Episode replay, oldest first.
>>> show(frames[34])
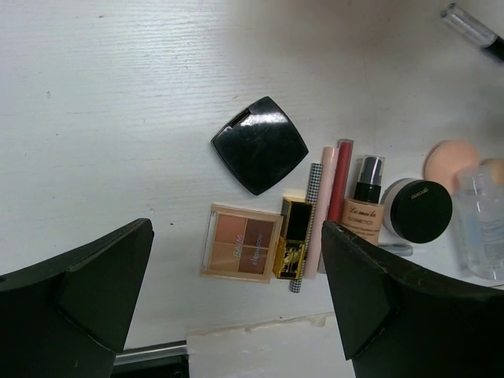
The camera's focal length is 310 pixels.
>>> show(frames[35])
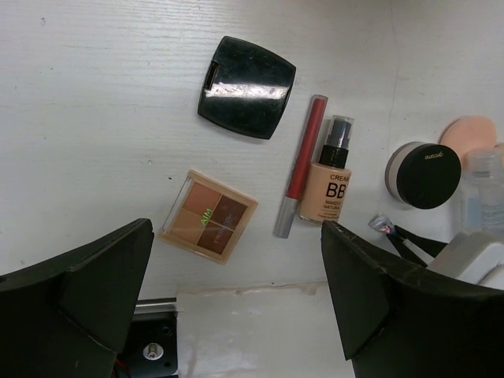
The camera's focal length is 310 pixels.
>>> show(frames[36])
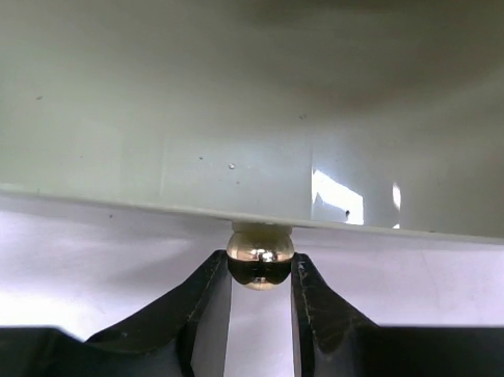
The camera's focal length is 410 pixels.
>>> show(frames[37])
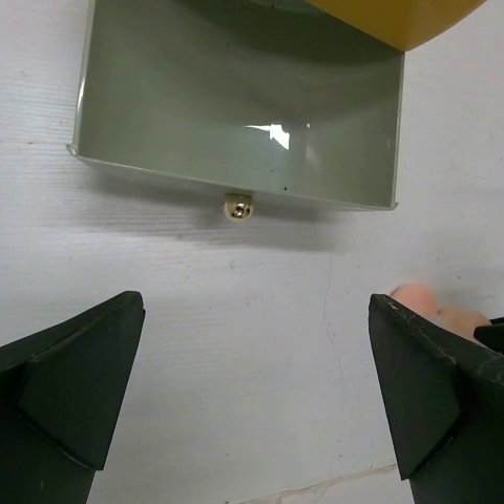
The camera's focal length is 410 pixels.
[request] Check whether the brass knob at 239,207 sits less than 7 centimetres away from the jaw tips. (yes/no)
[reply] No
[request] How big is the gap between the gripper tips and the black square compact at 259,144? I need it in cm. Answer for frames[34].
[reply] 12.9 centimetres
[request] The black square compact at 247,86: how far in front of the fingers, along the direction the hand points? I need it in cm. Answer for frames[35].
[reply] 13.3 centimetres
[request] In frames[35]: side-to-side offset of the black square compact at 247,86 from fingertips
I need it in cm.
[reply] Right 0.5 centimetres
